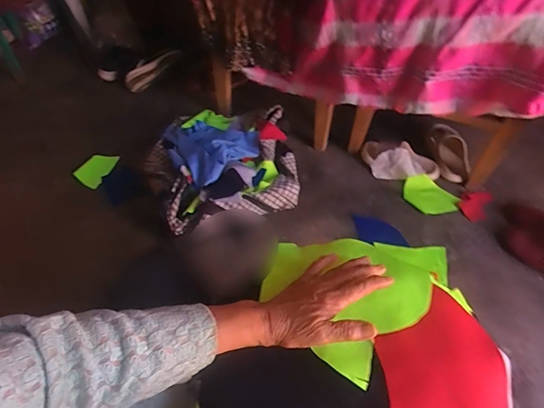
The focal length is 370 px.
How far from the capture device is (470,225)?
107.1cm

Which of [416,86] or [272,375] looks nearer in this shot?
[272,375]

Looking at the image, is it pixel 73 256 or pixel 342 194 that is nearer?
pixel 342 194

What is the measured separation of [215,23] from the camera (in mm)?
927

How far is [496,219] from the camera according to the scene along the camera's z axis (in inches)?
42.25

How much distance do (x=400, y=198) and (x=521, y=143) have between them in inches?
12.94

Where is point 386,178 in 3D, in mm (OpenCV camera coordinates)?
(339, -76, 1151)

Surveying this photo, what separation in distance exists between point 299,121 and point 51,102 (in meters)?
0.976

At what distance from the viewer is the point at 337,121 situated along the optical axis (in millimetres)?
1135

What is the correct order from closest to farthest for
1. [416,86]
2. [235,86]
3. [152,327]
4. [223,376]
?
[152,327] < [223,376] < [416,86] < [235,86]

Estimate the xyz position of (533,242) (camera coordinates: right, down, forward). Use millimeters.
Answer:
(668, 98, 1020)

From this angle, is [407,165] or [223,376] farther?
[407,165]

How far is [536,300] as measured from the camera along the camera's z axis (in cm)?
94.6

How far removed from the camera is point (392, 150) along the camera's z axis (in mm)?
1134

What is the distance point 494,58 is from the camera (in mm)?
731

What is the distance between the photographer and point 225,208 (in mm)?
1010

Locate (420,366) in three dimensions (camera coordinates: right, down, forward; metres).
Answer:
(0.162, 0.178, 0.425)

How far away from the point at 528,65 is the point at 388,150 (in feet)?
1.495

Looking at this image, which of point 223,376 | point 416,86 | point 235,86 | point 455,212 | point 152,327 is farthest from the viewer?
point 235,86

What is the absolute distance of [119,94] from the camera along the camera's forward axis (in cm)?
136.2

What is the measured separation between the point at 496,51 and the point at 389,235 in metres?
0.500

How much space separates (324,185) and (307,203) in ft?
0.277

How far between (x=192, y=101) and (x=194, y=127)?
1.067ft
